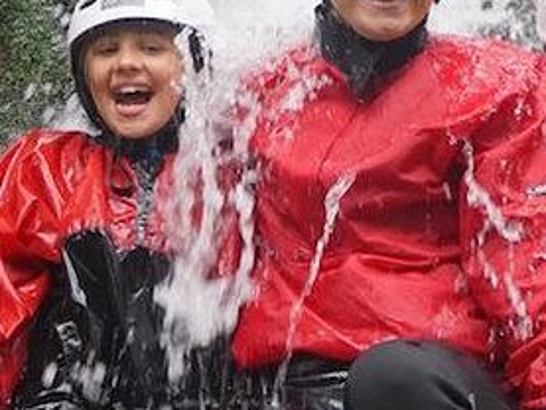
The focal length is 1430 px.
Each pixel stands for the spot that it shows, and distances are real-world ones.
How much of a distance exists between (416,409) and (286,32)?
2816 mm

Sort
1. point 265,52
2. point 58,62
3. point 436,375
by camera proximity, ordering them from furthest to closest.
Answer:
point 58,62, point 265,52, point 436,375

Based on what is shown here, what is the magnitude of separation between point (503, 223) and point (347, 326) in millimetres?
469

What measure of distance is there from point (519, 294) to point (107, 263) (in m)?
1.17

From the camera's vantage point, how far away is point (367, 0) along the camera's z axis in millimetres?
3962

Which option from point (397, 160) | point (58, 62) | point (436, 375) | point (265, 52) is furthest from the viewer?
point (58, 62)

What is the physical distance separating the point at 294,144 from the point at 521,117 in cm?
61

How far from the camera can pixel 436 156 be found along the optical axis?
3.75 m

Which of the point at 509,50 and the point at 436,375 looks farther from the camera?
the point at 509,50

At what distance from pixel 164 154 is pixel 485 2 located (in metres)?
2.23

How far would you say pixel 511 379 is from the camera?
3.44 m

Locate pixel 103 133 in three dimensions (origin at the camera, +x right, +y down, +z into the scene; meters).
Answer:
(-0.50, -0.21, 4.32)

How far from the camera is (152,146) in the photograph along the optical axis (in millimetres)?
4212

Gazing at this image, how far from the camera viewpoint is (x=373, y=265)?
3.65 metres

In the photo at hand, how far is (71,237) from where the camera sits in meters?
4.00

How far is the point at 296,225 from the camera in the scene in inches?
149

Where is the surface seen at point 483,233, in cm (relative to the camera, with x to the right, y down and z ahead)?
(53, 7, 362)

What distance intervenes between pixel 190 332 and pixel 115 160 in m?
0.58

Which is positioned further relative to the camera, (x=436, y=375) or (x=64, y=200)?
(x=64, y=200)

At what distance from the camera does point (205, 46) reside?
4421mm

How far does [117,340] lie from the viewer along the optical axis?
395cm

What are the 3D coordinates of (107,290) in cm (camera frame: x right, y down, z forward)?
(-46, 24, 399)

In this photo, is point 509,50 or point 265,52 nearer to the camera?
point 509,50
